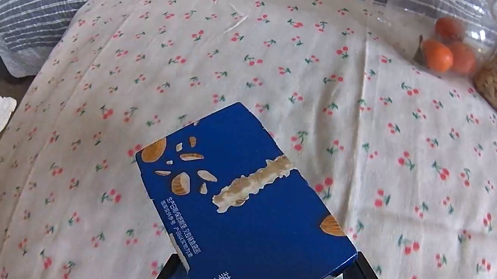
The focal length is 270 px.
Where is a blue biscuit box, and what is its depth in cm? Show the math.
Pixel: (255, 239)
Edges: (176, 250), (302, 177)
Apparent size = √((302 - 176)² + (250 - 177)²) = 146 px
True size ≈ 5.4 cm
Depth = focal length × true size / apparent size = 270 × 5.4 / 146 = 10.0 cm
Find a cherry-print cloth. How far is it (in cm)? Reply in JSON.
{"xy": [452, 201], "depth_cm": 18.8}
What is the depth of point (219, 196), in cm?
10.0
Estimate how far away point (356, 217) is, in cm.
18.5
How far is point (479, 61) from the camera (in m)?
0.203
